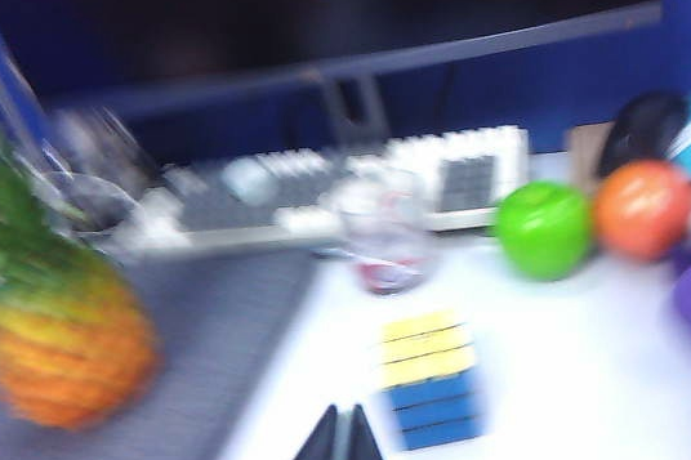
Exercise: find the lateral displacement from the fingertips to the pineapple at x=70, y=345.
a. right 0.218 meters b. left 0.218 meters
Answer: b. left 0.218 meters
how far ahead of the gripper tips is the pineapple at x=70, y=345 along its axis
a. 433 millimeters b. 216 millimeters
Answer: b. 216 millimeters
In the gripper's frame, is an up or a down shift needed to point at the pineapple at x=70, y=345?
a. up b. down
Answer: b. down
